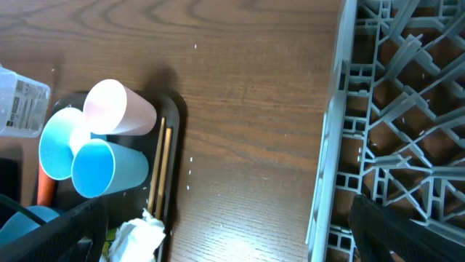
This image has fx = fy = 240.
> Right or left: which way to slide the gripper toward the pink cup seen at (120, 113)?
Left
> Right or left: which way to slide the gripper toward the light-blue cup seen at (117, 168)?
Left
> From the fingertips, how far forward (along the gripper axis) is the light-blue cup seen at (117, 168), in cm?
18.2 cm
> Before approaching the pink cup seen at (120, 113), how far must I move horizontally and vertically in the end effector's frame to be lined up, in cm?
14.7 cm to the left, 3.9 cm down
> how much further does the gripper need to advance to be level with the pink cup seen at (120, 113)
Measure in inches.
8.6 in
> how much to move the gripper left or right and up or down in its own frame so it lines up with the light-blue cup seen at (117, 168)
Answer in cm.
14.7 cm to the left, 10.0 cm down
